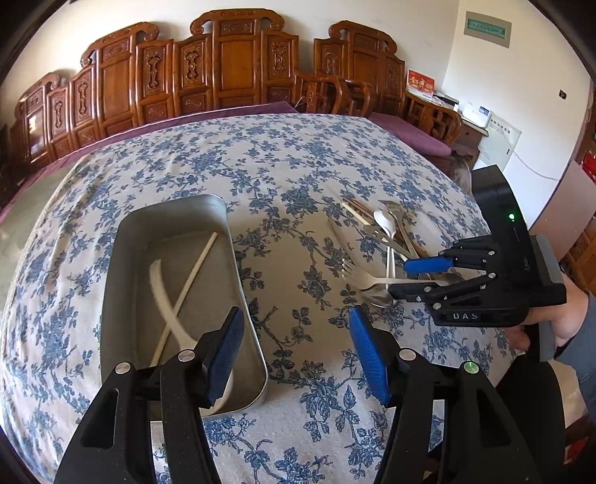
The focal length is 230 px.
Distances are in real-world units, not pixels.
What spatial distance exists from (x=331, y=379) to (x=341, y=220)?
0.663ft

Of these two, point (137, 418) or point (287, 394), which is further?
point (287, 394)

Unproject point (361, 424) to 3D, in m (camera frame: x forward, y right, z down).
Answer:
(0.144, 0.053, 0.141)

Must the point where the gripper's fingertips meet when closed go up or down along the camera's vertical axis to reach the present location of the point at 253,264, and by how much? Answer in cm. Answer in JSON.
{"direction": "up", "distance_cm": 2.3}

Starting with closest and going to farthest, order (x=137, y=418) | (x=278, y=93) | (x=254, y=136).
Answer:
(x=137, y=418) < (x=254, y=136) < (x=278, y=93)

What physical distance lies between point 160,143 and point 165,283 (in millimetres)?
431

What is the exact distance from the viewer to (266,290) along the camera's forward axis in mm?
223

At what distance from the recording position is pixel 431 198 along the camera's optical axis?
383 millimetres

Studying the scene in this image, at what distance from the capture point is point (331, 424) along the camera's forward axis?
14.5 cm

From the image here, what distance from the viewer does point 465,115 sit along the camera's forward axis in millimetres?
1210

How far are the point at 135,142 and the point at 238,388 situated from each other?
65.3 centimetres

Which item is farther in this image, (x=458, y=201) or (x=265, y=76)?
(x=265, y=76)

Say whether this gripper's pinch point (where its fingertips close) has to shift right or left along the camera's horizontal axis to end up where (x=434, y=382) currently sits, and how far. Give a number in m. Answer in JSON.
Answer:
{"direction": "right", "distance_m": 0.046}

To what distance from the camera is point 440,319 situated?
151 mm

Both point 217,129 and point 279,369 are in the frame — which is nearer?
point 279,369

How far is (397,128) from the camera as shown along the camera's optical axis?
3.235ft

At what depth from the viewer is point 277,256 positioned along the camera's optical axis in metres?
0.25

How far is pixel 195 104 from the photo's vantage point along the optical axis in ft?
3.16

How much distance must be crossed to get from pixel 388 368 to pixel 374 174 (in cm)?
40.7

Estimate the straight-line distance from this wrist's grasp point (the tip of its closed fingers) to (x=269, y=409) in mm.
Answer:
94

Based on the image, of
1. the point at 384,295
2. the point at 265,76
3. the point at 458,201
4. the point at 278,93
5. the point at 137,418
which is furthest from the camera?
the point at 278,93

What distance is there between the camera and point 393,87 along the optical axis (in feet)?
3.93

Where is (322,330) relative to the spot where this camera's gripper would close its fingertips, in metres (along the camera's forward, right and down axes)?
(0.071, 0.023, 0.036)

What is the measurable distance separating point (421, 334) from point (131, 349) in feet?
0.93

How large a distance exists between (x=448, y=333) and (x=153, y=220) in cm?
35.5

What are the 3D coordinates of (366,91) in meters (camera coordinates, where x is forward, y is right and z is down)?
(0.719, 0.276, -0.646)

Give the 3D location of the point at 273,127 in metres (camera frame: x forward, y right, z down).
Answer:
(0.525, -0.061, -0.324)
